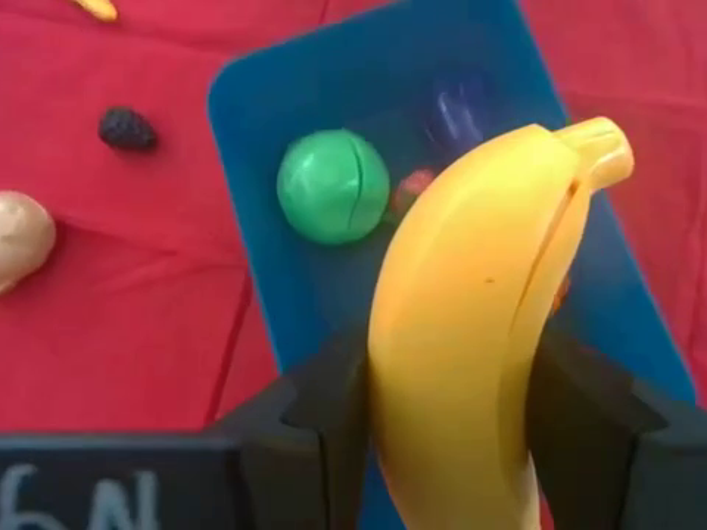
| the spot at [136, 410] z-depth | 24 cm |
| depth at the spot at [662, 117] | 22 cm |
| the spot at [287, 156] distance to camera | 20 cm |
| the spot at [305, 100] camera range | 22 cm |
